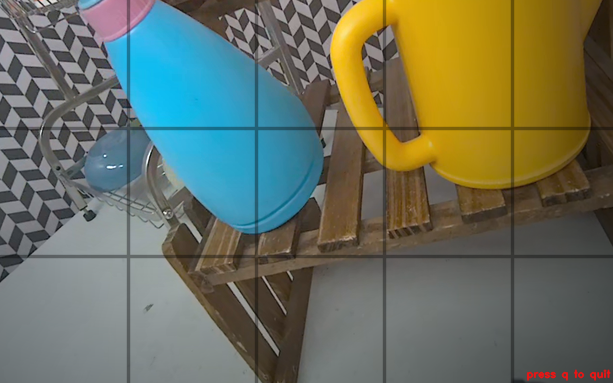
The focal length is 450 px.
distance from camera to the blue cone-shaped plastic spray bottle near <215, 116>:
0.24 m.
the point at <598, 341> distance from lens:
0.31 m.
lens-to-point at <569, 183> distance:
0.22 m.
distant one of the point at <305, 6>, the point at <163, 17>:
The point at <305, 6>.
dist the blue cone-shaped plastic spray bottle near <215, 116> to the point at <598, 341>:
0.29 m.
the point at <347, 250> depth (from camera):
0.26 m.
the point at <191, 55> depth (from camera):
0.23 m.
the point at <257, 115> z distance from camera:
0.26 m.
